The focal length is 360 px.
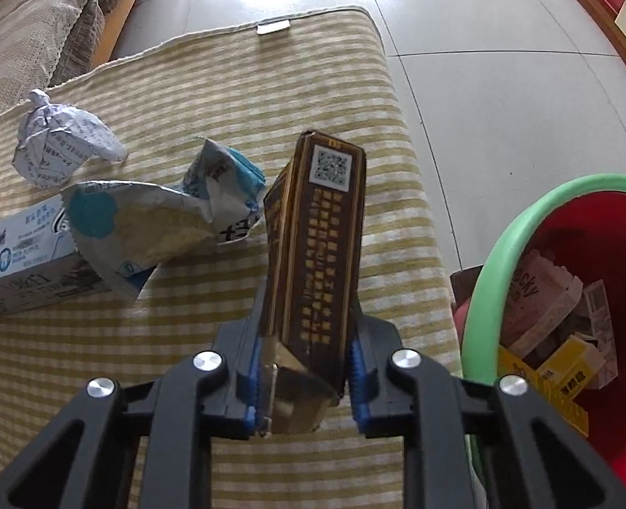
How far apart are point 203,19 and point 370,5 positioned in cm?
51.8

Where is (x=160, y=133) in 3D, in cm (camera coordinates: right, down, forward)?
(-9.7, -7.4, 20.2)

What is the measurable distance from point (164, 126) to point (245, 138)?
60 millimetres

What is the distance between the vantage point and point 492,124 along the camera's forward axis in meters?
0.670

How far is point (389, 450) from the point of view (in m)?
0.138

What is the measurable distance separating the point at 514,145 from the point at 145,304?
750mm

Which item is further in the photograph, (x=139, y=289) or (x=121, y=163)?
(x=121, y=163)

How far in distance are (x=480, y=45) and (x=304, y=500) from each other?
0.989 m

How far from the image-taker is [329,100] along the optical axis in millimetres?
191

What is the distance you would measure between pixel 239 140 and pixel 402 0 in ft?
3.150

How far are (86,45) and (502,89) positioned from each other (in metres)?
0.964

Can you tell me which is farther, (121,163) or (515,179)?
(515,179)

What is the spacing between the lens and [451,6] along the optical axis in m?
0.789

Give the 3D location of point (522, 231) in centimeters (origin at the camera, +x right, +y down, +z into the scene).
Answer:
(12.1, -1.0, 18.0)

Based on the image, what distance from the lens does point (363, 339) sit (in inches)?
3.49

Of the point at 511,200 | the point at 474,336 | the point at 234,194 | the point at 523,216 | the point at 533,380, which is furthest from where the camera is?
the point at 511,200

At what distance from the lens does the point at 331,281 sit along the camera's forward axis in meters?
0.088

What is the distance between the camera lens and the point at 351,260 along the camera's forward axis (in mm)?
91

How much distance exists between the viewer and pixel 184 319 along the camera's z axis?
168 millimetres

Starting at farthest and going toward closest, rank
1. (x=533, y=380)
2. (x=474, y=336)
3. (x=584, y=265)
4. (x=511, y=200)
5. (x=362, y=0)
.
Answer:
1. (x=362, y=0)
2. (x=511, y=200)
3. (x=584, y=265)
4. (x=533, y=380)
5. (x=474, y=336)

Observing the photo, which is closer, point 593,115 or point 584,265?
point 584,265

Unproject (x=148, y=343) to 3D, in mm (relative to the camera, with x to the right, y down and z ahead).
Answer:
(-83, 48, 166)

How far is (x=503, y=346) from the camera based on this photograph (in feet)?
0.927
